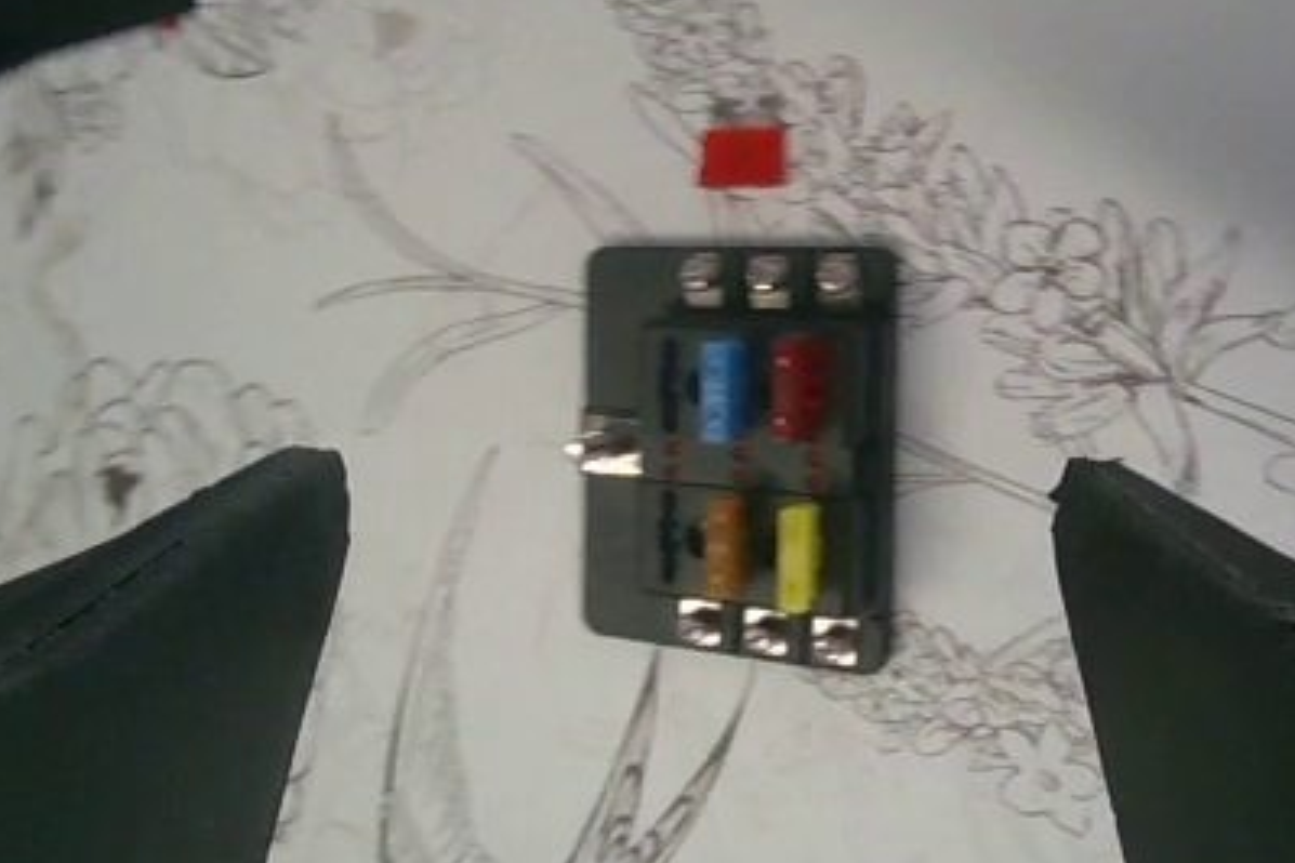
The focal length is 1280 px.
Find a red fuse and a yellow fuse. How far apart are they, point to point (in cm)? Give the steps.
Red fuse: pixel (796, 355), depth: about 23.2 cm
Yellow fuse: pixel (796, 549), depth: about 23.3 cm
Gap in the image plane: about 3.6 cm
Depth gap = 23.3 - 23.2 = 0.1 cm
Straight-line distance = sqrt(gap in the image plane^2 + depth gap^2) = sqrt(3.6^2 + 0.1^2) = 3.6 cm
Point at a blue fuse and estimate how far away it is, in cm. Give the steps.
Pixel: (725, 358)
Opposite edges: (725, 339), (725, 442)
Size in pixels = 442 - 339 = 103 px
Physical size: about 1.9 cm
Depth = focal length * physical size / size in pixels = 1280 * 1.9 / 103 = 23.6 cm
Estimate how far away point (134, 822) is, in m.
0.096
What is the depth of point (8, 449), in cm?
37.9
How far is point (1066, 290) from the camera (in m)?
0.240
